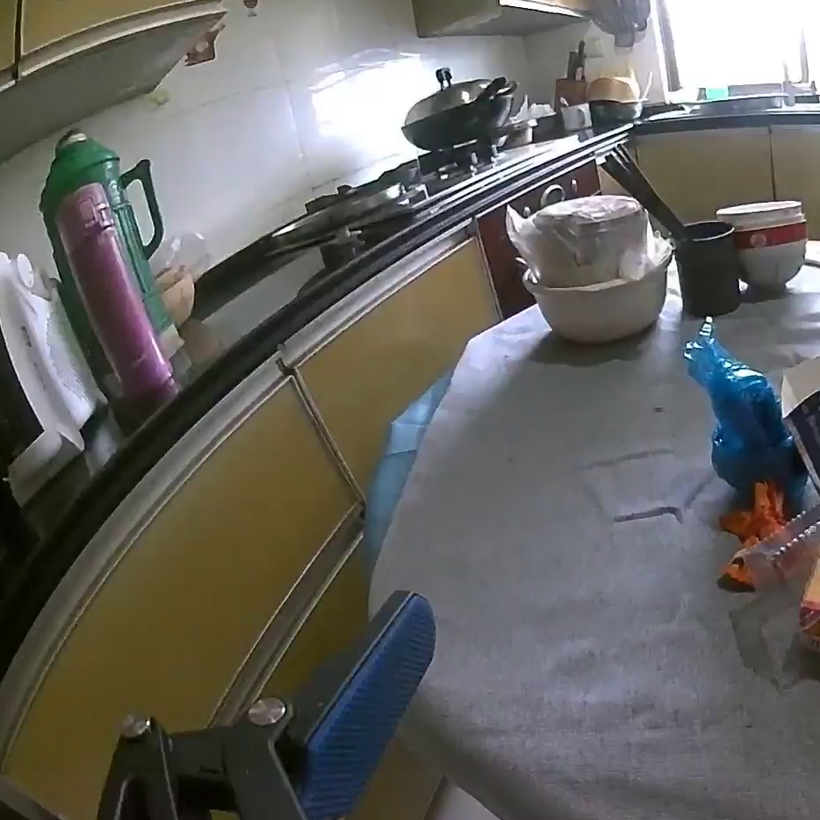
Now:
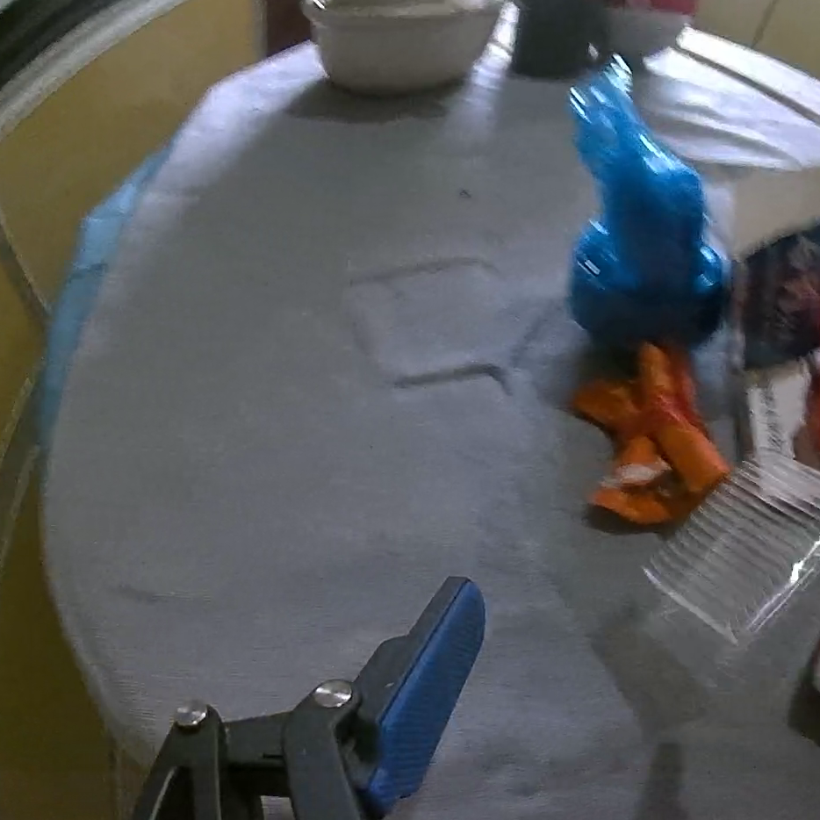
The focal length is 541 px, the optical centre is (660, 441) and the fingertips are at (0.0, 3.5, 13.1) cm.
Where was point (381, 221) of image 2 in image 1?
[605, 430]
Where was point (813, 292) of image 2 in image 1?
out of view
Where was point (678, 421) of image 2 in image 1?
[771, 522]
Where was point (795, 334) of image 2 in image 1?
out of view
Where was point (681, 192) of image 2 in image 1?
[752, 387]
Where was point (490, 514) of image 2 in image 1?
[663, 581]
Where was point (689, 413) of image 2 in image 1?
[778, 517]
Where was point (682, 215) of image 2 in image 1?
[754, 401]
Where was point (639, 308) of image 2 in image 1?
[750, 462]
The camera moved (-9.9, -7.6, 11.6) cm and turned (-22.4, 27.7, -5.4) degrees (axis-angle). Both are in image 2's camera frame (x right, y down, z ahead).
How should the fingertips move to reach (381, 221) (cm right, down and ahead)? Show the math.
Same point in image 1: (605, 430)
Lens distortion: too large to triangulate
Depth by eye ≈ 25.3 cm
Right of the camera ≈ -15.5 cm
Down from the camera ≈ -12.2 cm
Offset = (right, down, depth) − fingertips = (-15.5, -12.2, 25.3) − (0.0, 3.5, 13.1) = (-15.5, -15.7, 12.2) cm
Between the fingers? no
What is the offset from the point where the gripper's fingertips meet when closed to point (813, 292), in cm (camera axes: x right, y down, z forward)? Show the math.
Same point in image 1: out of view, so can't triangulate
Depth by eye ≈ 21.4 cm
Right of the camera ≈ 6.4 cm
Down from the camera ≈ -6.2 cm
Offset = (right, down, depth) − fingertips = (6.4, -6.2, 21.4) − (0.0, 3.5, 13.1) = (6.4, -9.7, 8.3) cm
Between the fingers? no
